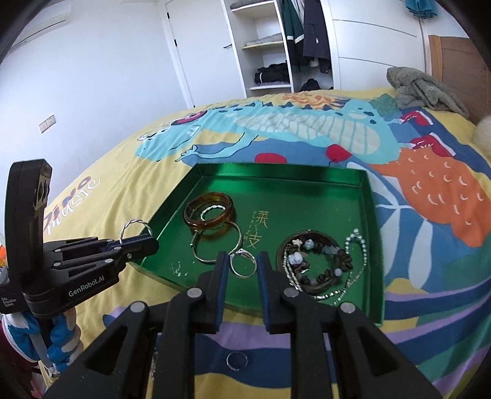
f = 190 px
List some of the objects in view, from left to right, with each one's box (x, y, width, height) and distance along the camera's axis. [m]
1. green metal tray: [135, 164, 249, 160], 0.276 m
2. brown bangle: [183, 192, 51, 40], 0.297 m
3. dark beaded bracelet: [276, 230, 77, 65], 0.202 m
4. silver bead chain: [283, 228, 84, 77], 0.198 m
5. black bag: [300, 78, 21, 13], 1.236 m

